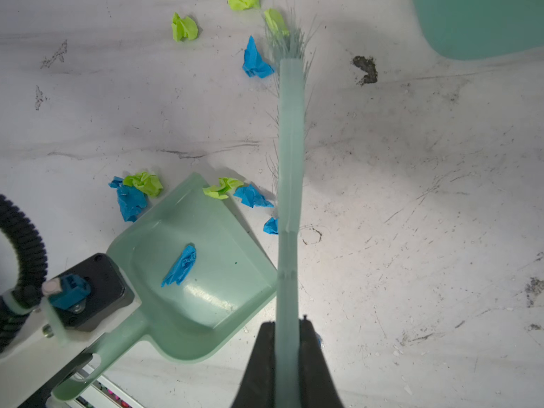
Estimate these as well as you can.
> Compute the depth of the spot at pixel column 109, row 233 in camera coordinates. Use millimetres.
About 297 mm.
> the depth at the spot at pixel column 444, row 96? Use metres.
About 0.221 m from the camera.
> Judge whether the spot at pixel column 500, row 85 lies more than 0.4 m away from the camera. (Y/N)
N
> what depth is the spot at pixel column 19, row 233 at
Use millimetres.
About 117 mm from the camera.
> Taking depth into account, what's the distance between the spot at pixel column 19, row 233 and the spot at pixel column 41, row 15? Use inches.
13.6 in or so.
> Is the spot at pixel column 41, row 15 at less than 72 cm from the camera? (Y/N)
Y
